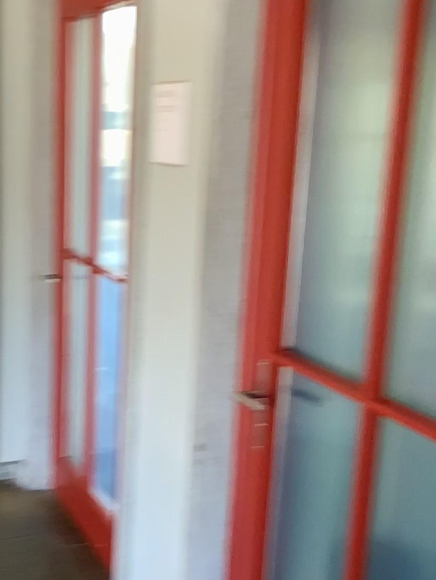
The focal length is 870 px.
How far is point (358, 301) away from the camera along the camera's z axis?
7.02ft

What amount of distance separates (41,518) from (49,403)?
1.58 ft

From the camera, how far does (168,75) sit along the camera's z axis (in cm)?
243

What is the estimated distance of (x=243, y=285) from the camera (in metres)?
2.09

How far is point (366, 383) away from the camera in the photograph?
1.64m

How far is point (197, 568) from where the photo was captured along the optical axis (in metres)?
2.28

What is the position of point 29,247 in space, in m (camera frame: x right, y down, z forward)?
(-0.83, -0.18, 3.92)

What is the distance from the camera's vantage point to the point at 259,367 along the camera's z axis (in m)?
2.06

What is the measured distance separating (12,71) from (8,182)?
460 mm

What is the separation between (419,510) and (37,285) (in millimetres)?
2661

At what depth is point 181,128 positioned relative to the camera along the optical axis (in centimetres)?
238

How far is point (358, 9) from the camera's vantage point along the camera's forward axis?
2106mm

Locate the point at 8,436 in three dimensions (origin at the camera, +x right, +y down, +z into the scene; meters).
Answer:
(-0.98, 0.69, 4.10)

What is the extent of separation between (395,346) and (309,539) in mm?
968

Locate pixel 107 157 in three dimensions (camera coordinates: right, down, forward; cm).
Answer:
(-43, -52, 351)

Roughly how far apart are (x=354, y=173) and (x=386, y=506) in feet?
2.74

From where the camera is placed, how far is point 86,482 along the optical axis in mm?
3551
